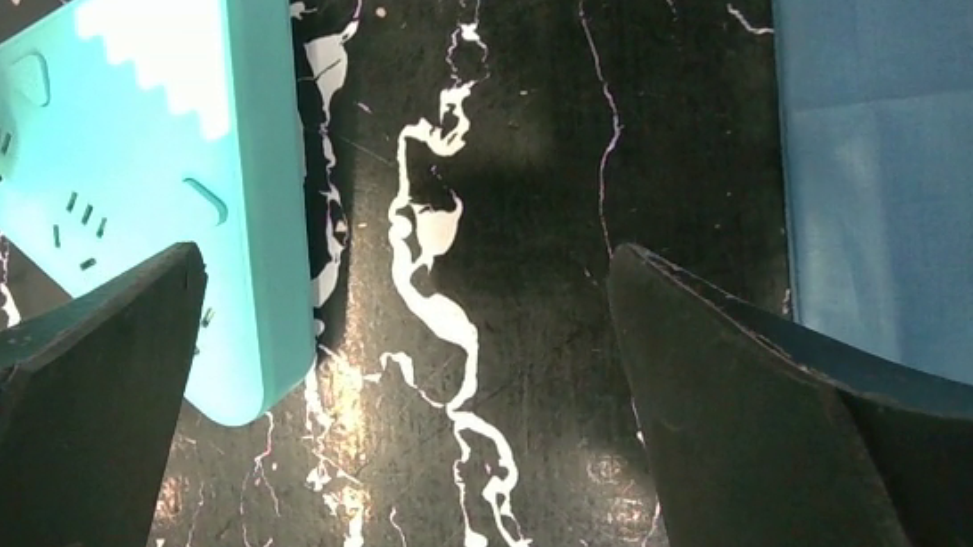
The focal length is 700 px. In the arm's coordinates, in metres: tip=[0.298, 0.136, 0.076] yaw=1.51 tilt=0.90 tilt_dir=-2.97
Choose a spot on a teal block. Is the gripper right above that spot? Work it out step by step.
Teal block: pixel (139, 109)
Going straight down, the gripper lands at: (466, 234)
Offset right in the image ≈ -0.080 m
Offset up in the image ≈ 0.037 m
Image right, in the arm's axes = (cos(yaw), sin(yaw)) = (cos(1.51), sin(1.51)) = (0.061, 0.998)
Image up, in the arm's axes = (-sin(yaw), cos(yaw)) = (-0.998, 0.061)
Move = offset right · image right + offset up · image up = -0.080 · (0.061, 0.998) + 0.037 · (-0.998, 0.061) = (-0.042, -0.078) m
Target = tip + move = (0.298, 0.136) + (-0.042, -0.078) = (0.256, 0.058) m
Length of the move = √((-0.042)² + (-0.078)²) = 0.089 m
Lined up (within 0.02 m)? 0.089 ≥ 0.02, so no
